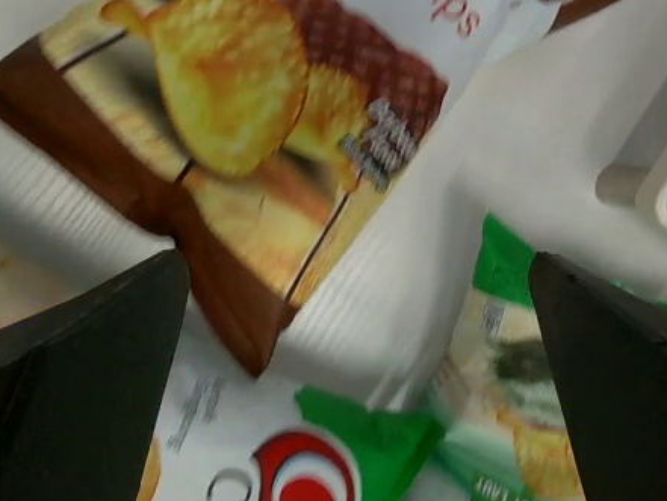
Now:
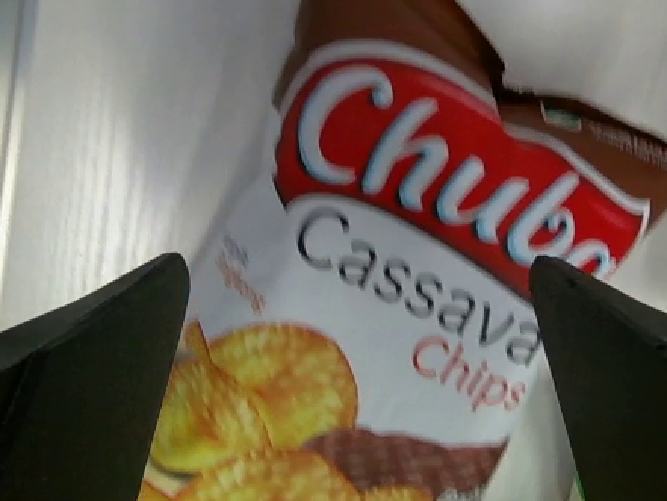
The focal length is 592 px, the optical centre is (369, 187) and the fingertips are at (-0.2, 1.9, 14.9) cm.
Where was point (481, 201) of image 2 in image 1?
out of view
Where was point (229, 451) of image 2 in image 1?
out of view
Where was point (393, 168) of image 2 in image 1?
out of view
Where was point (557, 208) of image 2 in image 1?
out of view
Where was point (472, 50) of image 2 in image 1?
out of view
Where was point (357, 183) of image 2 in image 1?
out of view
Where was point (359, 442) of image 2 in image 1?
[328, 11]
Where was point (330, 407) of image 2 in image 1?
out of view
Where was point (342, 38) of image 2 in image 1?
out of view
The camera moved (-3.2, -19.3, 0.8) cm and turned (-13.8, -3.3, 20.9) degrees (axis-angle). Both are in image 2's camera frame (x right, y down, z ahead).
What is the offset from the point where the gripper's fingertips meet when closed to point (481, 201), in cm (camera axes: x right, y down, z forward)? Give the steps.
Match in image 1: out of view, so can't triangulate
Depth: about 18.1 cm
Right of the camera = (x - centre x) * depth / focal length = (481 - 369) * 18.1 / 592 = 3.4 cm
Down from the camera = (y - centre y) * depth / focal length = (201 - 187) * 18.1 / 592 = 0.4 cm
From the fingertips = (right, down, depth) - fingertips = (3.4, 0.4, 18.1) - (-0.2, 1.9, 14.9) = (3.6, -1.5, 3.2) cm
Between the fingers? no
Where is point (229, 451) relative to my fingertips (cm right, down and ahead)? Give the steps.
Match in image 1: out of view, so can't triangulate
Depth: about 19.8 cm
Right of the camera = (x - centre x) * depth / focal length = (229 - 369) * 19.8 / 592 = -4.7 cm
Down from the camera = (y - centre y) * depth / focal length = (451 - 187) * 19.8 / 592 = 8.8 cm
From the fingertips = (right, down, depth) - fingertips = (-4.7, 8.8, 19.8) - (-0.2, 1.9, 14.9) = (-4.5, 6.9, 4.9) cm
Between the fingers? no
